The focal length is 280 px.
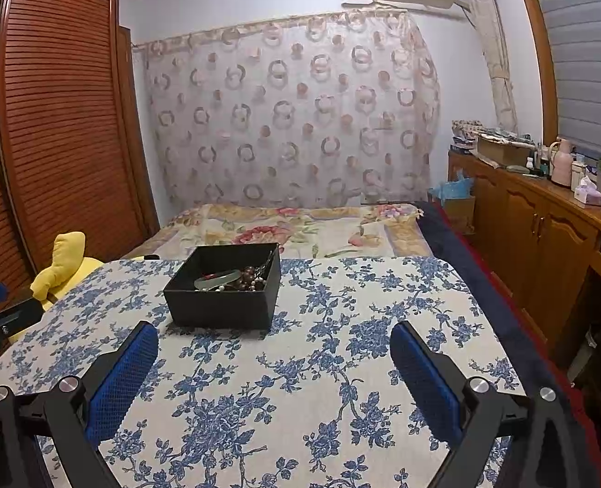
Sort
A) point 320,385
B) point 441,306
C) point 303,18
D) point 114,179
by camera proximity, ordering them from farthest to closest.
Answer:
point 303,18 > point 114,179 > point 441,306 > point 320,385

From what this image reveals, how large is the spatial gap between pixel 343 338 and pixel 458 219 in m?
1.730

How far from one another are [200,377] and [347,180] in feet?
6.786

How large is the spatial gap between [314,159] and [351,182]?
1.101 ft

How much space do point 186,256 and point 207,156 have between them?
132.9cm

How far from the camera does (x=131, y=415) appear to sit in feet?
0.669

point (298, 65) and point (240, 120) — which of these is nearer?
point (298, 65)

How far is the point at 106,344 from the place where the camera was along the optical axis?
0.966 feet

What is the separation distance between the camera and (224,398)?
23.6 cm

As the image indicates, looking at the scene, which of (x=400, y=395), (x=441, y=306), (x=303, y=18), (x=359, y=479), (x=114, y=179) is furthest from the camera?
(x=303, y=18)

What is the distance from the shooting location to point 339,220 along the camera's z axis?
4.529ft

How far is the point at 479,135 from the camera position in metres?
1.497

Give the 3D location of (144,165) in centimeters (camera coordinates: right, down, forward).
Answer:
(-126.9, -65.2, 201.5)

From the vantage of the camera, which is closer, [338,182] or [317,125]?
[317,125]

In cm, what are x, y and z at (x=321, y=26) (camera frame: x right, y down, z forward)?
(20.3, -162.6, 166.9)

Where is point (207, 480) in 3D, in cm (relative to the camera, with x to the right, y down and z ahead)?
(-6.7, 18.6, 15.5)

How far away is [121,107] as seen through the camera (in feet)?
3.594

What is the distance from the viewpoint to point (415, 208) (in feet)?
4.662

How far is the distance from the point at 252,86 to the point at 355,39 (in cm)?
88.0

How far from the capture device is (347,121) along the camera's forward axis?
198.0cm

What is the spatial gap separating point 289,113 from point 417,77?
1049 millimetres

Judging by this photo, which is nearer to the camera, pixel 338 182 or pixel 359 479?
pixel 359 479

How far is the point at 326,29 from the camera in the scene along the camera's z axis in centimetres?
168.0
